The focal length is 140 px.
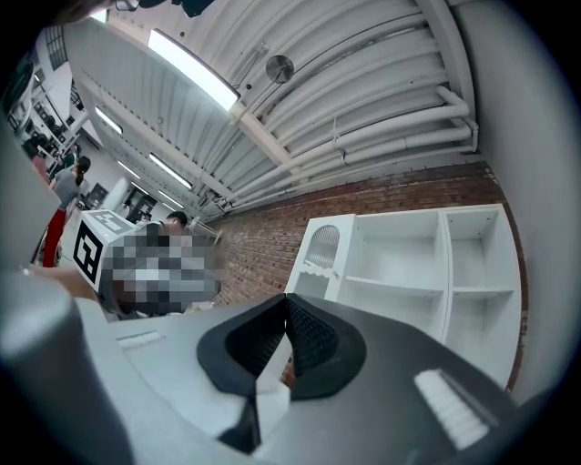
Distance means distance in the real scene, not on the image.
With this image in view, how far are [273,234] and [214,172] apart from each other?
7.466 feet

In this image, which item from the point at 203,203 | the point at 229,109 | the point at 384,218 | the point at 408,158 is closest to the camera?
the point at 384,218

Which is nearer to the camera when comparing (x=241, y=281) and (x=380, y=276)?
(x=380, y=276)

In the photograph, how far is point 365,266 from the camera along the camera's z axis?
79.3 centimetres

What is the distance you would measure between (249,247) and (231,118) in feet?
5.684

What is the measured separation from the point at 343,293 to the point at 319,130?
1.578 m

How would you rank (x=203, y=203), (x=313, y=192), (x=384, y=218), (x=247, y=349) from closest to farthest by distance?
1. (x=247, y=349)
2. (x=384, y=218)
3. (x=313, y=192)
4. (x=203, y=203)

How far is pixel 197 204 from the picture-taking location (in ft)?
13.558

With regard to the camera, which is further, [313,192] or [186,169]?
[186,169]

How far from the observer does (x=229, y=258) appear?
237.8 centimetres

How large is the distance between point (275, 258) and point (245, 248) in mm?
804

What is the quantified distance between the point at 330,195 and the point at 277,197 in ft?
2.921

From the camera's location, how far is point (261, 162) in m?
2.053

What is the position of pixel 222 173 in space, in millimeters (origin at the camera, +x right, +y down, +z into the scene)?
(-1497, -1304, 2708)

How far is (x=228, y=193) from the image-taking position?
323.9cm

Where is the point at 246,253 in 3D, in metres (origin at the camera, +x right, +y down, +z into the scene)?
(-0.686, 0.328, 2.071)

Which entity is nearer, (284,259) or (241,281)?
(284,259)

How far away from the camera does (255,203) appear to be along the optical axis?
8.372ft

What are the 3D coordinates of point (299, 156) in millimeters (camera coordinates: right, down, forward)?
(91, -784, 1314)

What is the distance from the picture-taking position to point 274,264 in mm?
1536

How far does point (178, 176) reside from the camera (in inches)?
113.35

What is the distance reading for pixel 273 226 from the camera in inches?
76.00

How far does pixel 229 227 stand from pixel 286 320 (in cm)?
338.7
